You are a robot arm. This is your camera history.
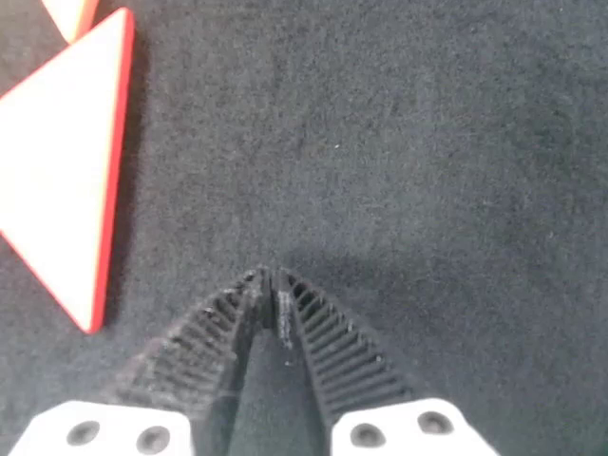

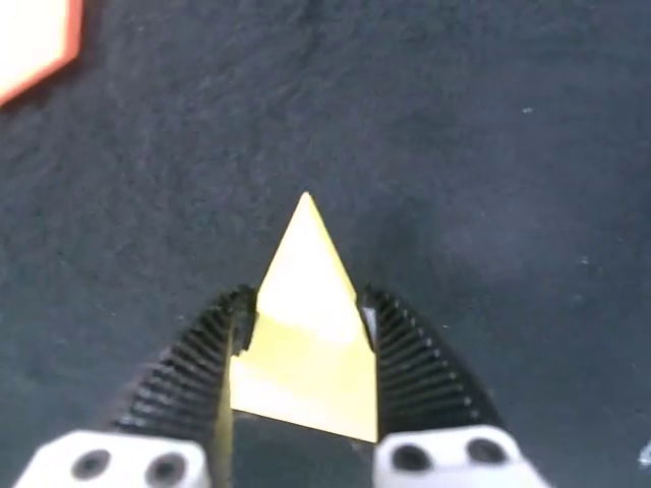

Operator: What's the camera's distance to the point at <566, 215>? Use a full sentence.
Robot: From the look of it, the point at <566, 215> is 15.5 cm from the camera.
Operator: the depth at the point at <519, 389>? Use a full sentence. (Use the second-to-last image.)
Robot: The photo places the point at <519, 389> at a depth of 14.2 cm.
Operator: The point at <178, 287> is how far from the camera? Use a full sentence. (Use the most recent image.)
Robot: Looking through the camera, the point at <178, 287> is about 16.6 cm away.
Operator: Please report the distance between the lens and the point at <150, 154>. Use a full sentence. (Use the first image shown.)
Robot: The point at <150, 154> lies at roughly 13.3 cm from the camera.
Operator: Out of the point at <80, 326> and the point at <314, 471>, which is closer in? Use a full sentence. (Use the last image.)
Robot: Depth-wise, of the point at <80, 326> and the point at <314, 471>, the nearer is the point at <80, 326>.
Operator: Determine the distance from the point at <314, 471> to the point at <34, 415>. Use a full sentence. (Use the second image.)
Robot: From the point at <314, 471> to the point at <34, 415> it is 12.4 cm.
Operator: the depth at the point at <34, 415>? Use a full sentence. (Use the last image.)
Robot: The range from the camera to the point at <34, 415> is 19.6 cm.
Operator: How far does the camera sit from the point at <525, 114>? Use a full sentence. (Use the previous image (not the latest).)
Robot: The point at <525, 114> is at a depth of 14.6 cm.
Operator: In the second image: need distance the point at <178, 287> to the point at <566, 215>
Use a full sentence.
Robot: The estimated distance from the point at <566, 215> to the point at <178, 287> is 13.6 cm.
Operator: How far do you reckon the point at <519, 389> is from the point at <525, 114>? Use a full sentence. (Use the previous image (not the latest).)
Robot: The straight-line distance between the point at <519, 389> and the point at <525, 114> is 9.1 cm.
